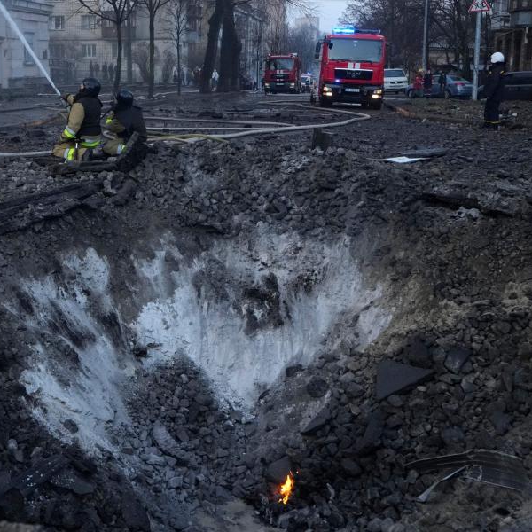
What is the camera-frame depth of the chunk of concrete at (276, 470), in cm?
628.1
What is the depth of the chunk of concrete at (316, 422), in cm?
638.3
